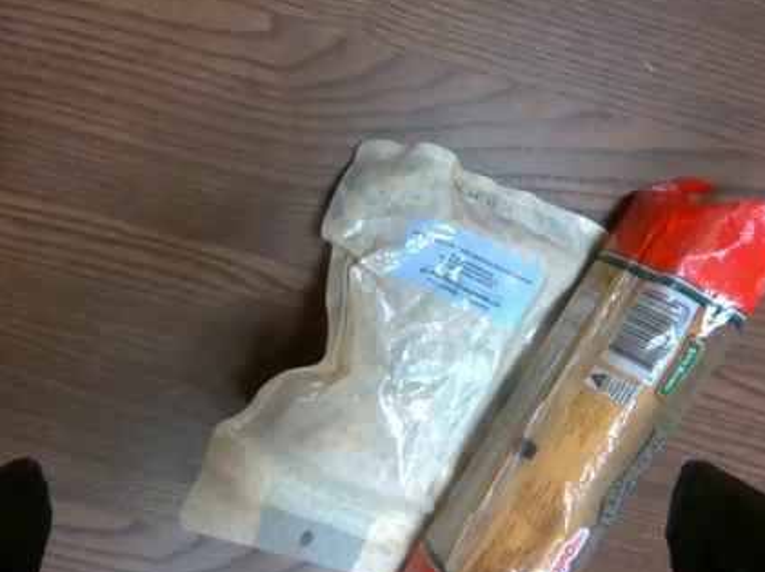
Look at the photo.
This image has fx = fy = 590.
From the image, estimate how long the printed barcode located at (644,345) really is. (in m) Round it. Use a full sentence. Measured end to end, the printed barcode located at (644,345) is approximately 0.04 meters.
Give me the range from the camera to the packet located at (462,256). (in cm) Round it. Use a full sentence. The distance between the lens and the packet located at (462,256) is 29 centimeters.
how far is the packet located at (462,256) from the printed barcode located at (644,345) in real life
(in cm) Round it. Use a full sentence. The printed barcode located at (644,345) and the packet located at (462,256) sit about 9 centimeters from each other.
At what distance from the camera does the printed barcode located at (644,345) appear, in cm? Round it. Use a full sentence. The distance between the lens and the printed barcode located at (644,345) is 27 centimeters.
